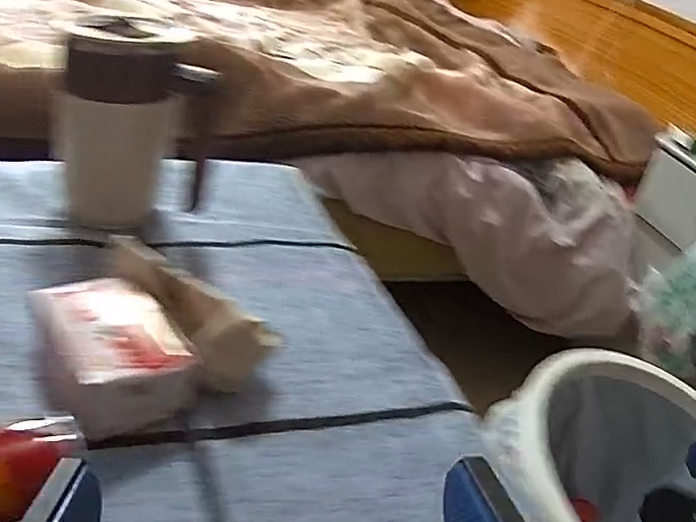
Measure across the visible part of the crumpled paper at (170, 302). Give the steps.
Actual size: about 10.0 cm
Opposite edges: (106, 248), (255, 372)
Apparent size = sqrt((255 - 106)^2 + (372 - 248)^2) = 194 px
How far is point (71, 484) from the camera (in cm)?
10.7
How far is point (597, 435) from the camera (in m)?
0.41
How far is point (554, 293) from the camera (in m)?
0.99
